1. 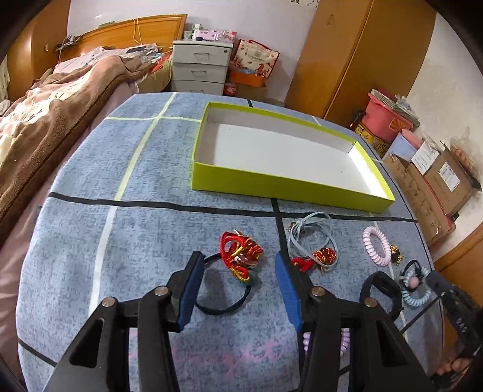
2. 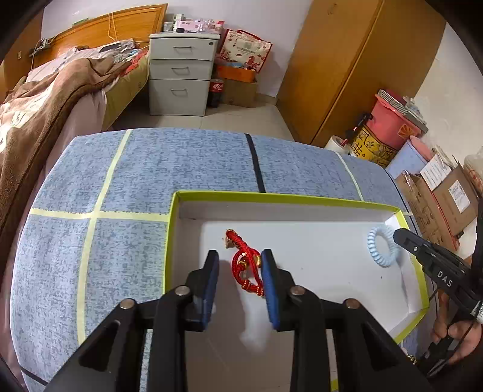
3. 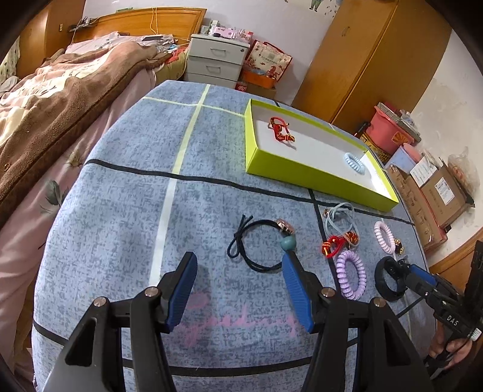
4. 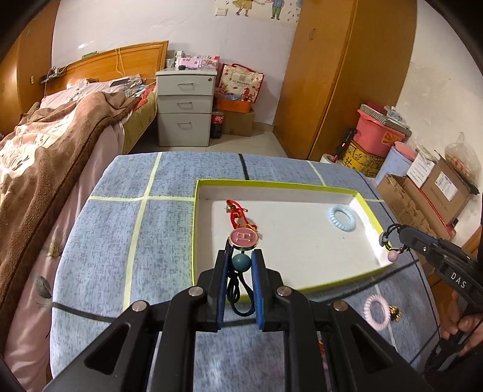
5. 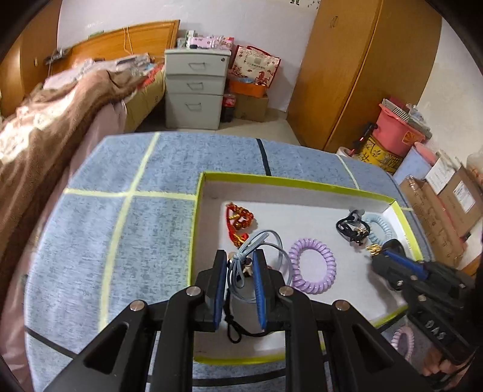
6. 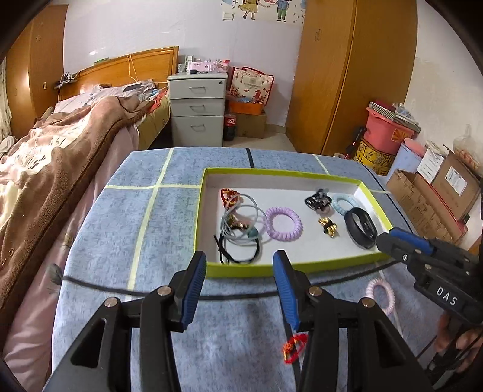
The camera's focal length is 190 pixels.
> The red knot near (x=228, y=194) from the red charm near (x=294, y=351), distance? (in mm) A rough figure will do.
205 mm.
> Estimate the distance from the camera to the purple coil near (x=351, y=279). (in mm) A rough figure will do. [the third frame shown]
156 mm.
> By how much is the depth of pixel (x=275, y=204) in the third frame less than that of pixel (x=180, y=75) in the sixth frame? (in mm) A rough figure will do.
761 mm.
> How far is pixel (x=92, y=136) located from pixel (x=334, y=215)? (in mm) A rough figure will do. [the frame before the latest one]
601 mm.
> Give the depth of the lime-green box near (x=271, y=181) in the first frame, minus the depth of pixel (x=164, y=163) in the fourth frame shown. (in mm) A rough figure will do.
-134 mm.
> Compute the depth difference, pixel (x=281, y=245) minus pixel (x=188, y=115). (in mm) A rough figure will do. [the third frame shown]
-77 mm.
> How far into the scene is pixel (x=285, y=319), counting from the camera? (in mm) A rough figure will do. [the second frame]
64 mm.
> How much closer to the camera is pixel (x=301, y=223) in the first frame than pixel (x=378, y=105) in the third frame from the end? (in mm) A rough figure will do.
555 mm.
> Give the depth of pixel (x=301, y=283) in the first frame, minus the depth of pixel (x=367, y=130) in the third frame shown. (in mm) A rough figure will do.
-817 mm.
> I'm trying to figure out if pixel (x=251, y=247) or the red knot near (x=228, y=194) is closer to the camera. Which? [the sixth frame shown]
Pixel (x=251, y=247).
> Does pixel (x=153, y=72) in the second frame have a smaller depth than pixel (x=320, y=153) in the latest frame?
Yes.
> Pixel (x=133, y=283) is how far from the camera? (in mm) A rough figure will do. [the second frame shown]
108 mm.
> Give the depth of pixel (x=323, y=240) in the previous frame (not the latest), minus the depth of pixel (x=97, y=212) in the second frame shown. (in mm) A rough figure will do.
48 mm.
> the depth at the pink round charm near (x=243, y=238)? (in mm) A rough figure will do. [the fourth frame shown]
126 mm.
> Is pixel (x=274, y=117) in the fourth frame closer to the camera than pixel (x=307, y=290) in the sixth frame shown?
No.
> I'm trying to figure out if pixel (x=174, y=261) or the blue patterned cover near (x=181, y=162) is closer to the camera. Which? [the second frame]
Pixel (x=174, y=261).
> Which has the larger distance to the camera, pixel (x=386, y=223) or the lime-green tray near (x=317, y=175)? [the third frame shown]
Pixel (x=386, y=223).
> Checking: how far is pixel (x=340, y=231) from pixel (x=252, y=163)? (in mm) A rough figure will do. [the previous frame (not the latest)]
134 mm.
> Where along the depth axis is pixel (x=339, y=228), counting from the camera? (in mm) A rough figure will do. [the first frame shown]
183 mm.
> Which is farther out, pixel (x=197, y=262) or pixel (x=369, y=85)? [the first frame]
Pixel (x=369, y=85).
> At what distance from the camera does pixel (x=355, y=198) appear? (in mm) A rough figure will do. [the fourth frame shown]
291 mm.
